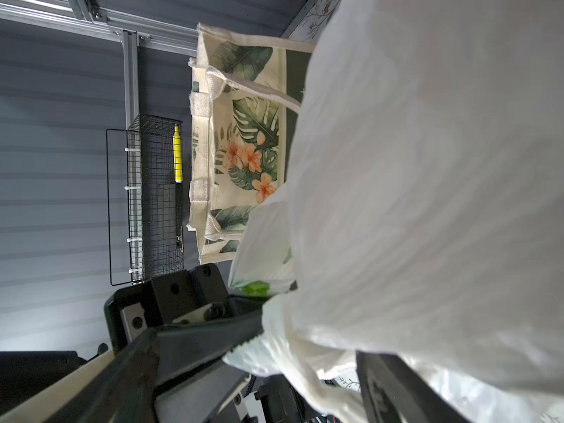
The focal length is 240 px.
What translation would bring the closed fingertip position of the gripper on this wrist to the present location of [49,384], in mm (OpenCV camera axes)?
(-125, 47, 32)

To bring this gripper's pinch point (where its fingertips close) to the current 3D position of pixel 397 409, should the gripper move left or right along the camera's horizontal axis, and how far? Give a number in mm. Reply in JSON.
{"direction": "right", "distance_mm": 44}

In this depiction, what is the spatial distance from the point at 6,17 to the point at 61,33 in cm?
9.4

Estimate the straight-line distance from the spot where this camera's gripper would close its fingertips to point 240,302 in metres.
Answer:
0.044

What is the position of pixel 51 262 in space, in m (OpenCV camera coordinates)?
(-0.545, 0.113, 0.507)

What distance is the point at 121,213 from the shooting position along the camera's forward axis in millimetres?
567

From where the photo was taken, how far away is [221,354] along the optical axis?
0.101 meters

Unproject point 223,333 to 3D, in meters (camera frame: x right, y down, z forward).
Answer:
(-0.025, 0.048, 0.098)

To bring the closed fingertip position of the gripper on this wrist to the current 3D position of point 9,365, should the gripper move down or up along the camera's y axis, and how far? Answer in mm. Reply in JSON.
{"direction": "down", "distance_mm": 34}

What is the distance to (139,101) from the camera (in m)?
0.565

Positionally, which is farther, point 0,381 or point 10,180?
point 10,180

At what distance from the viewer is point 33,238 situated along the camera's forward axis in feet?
1.603

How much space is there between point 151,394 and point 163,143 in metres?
0.628

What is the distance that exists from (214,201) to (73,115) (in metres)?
0.527

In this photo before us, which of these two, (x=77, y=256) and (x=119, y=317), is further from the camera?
(x=77, y=256)

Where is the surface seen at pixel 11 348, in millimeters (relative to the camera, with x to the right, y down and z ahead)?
(-616, 294, 481)

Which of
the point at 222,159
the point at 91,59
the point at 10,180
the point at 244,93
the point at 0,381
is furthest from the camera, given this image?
the point at 91,59

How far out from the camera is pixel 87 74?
0.518 metres

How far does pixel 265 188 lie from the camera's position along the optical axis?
1.002 feet

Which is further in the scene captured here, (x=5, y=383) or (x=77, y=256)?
(x=77, y=256)

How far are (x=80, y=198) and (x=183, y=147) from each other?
28.0 centimetres

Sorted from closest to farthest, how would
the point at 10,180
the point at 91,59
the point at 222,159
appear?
the point at 222,159 < the point at 10,180 < the point at 91,59

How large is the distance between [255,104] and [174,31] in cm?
49.0

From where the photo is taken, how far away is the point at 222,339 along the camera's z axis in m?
0.098

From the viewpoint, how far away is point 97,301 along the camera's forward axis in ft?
1.823

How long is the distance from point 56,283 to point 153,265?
0.702 ft

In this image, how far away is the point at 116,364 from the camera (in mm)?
69
